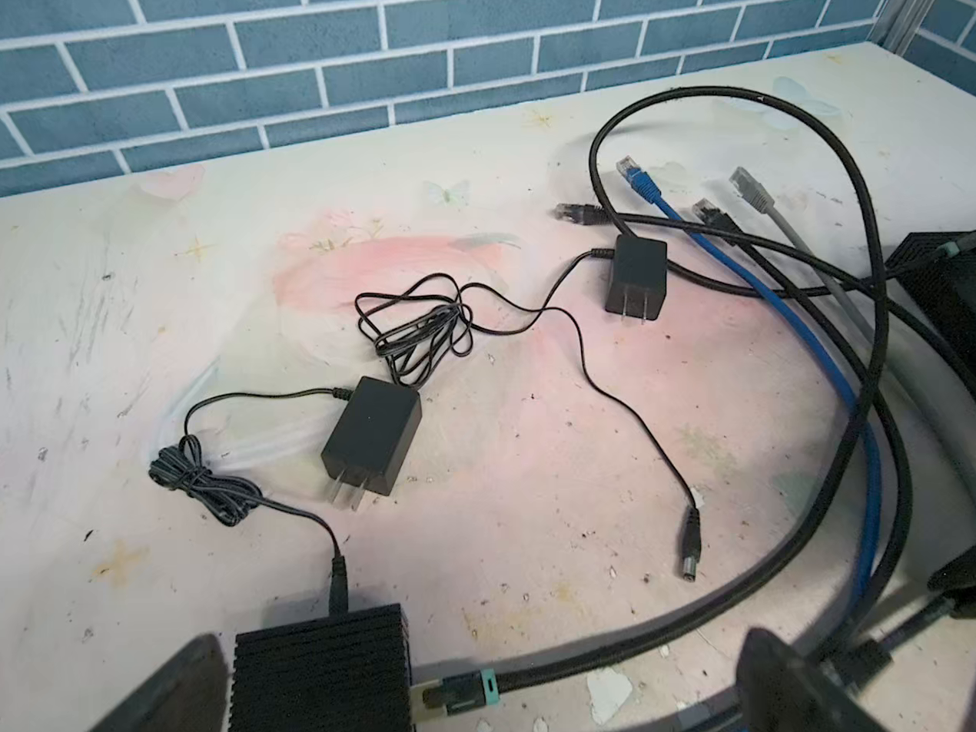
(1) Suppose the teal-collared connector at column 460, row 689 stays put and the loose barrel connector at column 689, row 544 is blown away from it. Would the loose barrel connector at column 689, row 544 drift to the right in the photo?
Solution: yes
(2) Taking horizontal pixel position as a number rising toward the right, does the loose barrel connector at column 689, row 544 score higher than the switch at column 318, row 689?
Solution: yes
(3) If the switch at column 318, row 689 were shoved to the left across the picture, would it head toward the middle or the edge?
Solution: the edge
